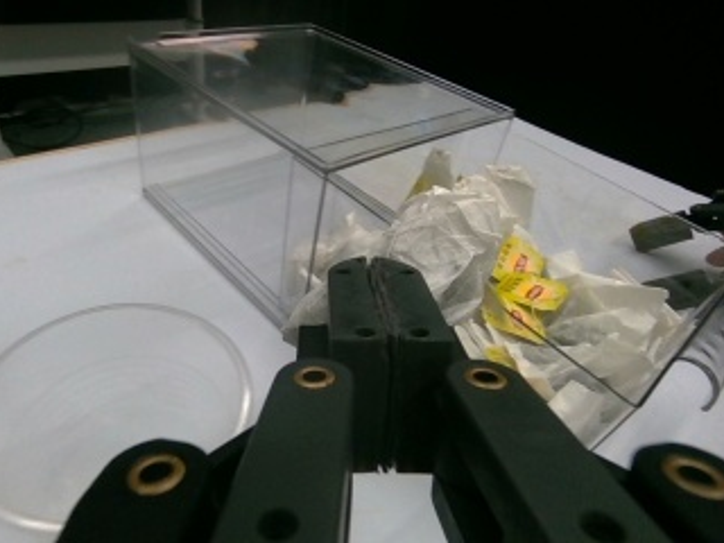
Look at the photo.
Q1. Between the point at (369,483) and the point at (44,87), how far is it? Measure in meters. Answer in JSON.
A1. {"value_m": 2.129}

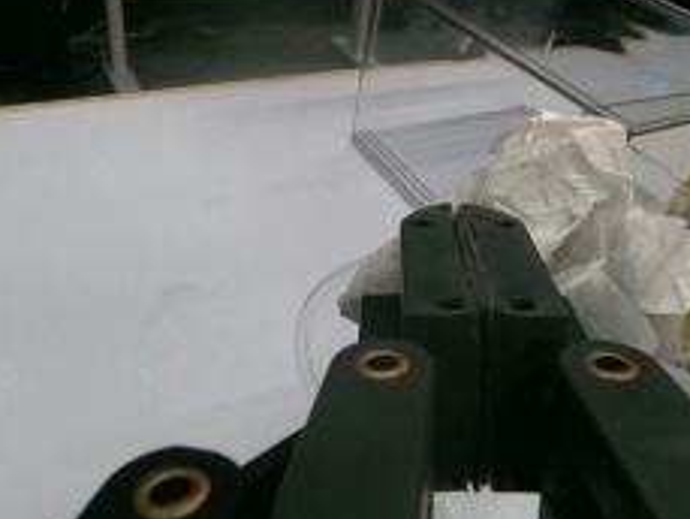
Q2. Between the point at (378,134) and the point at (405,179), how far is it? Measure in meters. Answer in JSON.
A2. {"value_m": 0.035}

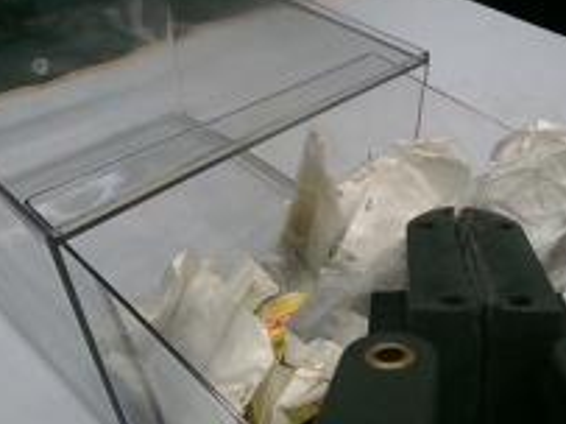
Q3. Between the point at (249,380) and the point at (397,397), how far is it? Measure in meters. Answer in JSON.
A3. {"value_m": 0.123}

